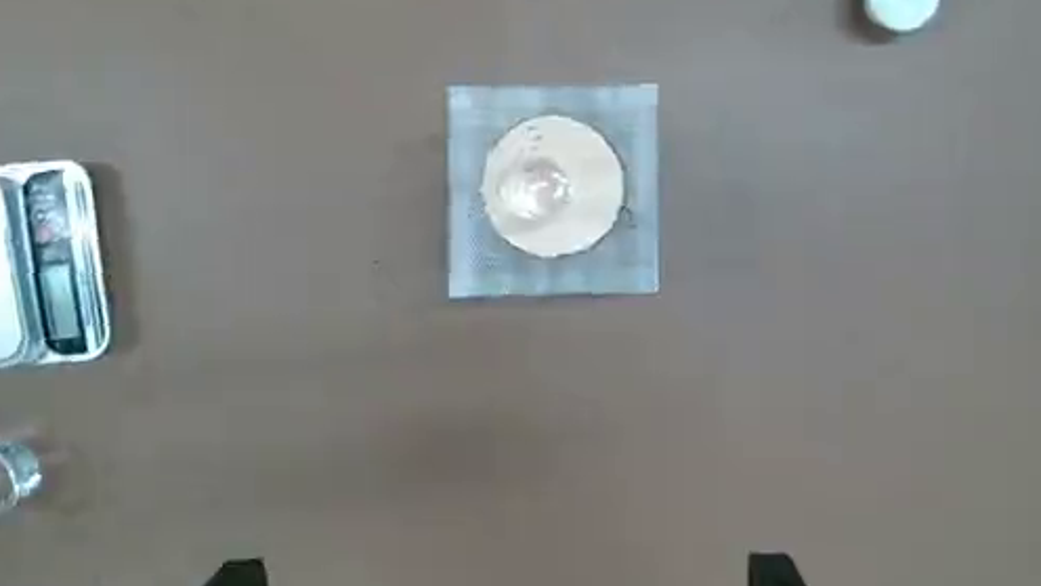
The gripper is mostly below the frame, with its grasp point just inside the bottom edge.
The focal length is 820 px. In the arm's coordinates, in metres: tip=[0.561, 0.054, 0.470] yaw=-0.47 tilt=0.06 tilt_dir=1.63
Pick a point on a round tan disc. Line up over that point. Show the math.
Round tan disc: at (550, 187)
Where the gripper would land: (569, 307)
Error right in the picture ~ -0.008 m
Error up in the picture ~ 0.086 m
Picture right, in the arm's axes = (cos(yaw), sin(yaw)) = (cos(-0.47), sin(-0.47)) = (0.892, -0.453)
Picture up, in the arm's axes = (-sin(yaw), cos(yaw)) = (0.453, 0.892)
Move = error right * picture right + error up * picture up = -0.008 * (0.892, -0.453) + 0.086 * (0.453, 0.892) = (0.032, 0.080) m
Target = tip + move = (0.561, 0.054) + (0.032, 0.080) = (0.593, 0.134) m
Length of the move = sqrt(0.032**2 + 0.080**2) = 0.086 m
Already lined up (within 0.02 m)? 0.086 >= 0.02, so no
